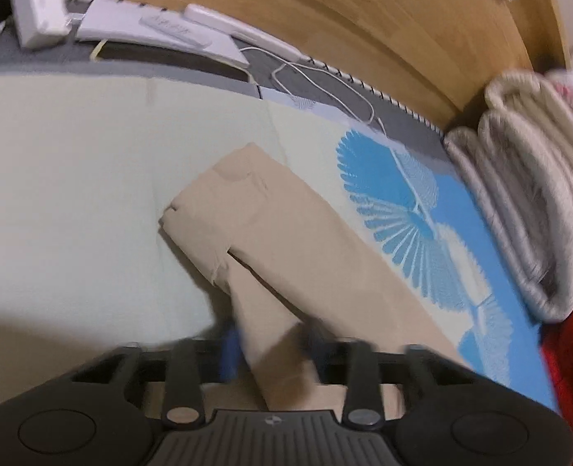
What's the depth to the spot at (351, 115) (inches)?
Somewhere near 17.7 inches.

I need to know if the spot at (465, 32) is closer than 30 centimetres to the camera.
no

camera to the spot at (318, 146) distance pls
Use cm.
The camera is 33.9 centimetres from the spot at (318, 146).

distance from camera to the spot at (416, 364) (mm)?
Roughly 80 millimetres from the viewpoint.

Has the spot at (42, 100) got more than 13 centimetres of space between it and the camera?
yes

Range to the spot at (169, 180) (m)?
0.205 metres, roughly.

